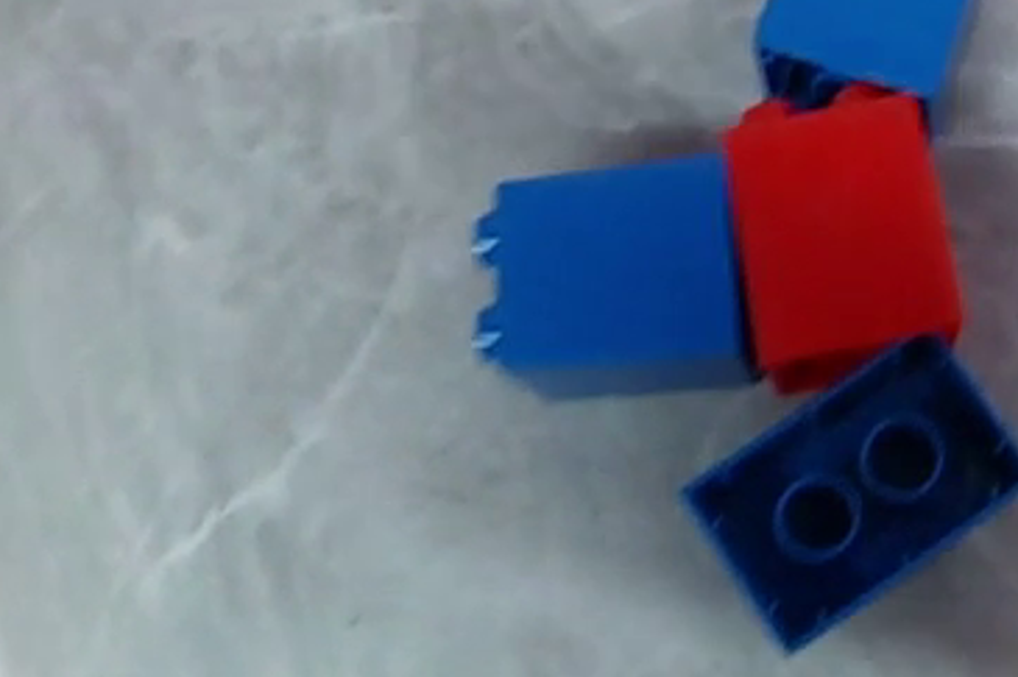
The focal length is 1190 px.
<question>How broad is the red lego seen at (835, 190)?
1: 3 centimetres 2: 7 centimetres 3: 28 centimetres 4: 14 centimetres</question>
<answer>1</answer>
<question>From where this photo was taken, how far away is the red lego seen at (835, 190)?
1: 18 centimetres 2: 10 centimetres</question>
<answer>1</answer>
